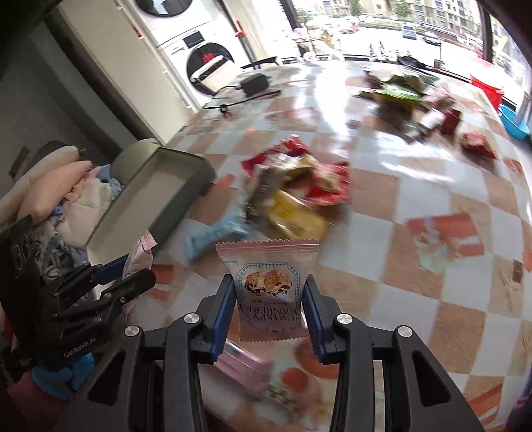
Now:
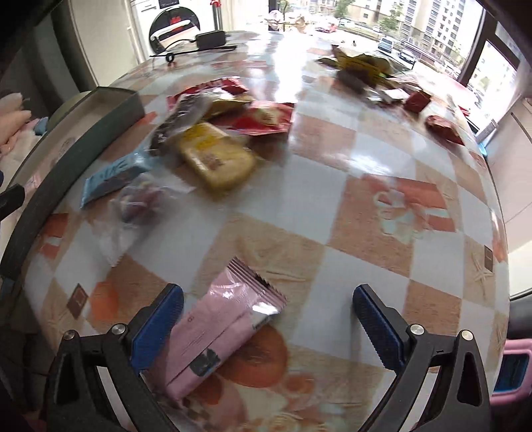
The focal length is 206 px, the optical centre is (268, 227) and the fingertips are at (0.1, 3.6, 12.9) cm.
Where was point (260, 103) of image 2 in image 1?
[321, 169]
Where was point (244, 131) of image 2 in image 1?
[314, 200]
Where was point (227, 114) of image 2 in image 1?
[296, 179]
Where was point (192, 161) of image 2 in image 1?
[281, 228]
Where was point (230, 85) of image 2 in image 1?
[293, 149]
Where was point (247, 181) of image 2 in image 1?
[322, 240]
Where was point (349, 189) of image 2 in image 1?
[395, 235]
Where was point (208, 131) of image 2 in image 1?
[287, 200]
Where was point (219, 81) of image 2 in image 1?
[283, 146]
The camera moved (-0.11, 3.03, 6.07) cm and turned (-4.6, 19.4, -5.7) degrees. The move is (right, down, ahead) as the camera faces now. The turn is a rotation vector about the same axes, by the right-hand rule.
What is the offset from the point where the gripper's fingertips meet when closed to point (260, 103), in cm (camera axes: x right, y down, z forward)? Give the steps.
Same point in image 1: (321, 169)
Lens distortion: too large to triangulate
Depth by eye ≈ 15.2 cm
Right of the camera ≈ -0.6 cm
Down from the camera ≈ -10.5 cm
Offset = (right, down, depth) − fingertips = (-0.6, -10.5, 15.2) − (0.1, 3.6, 12.9) = (-0.7, -14.1, 2.3) cm
Would closing now pinch that exact spot? no
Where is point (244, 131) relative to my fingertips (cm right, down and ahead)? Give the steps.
Same point in image 1: (314, 200)
Lens distortion: too large to triangulate
Depth by eye ≈ 14.2 cm
Right of the camera ≈ -1.7 cm
Down from the camera ≈ -7.2 cm
Offset = (right, down, depth) − fingertips = (-1.7, -7.2, 14.2) − (0.1, 3.6, 12.9) = (-1.8, -10.8, 1.3) cm
Would closing now pinch that exact spot? no
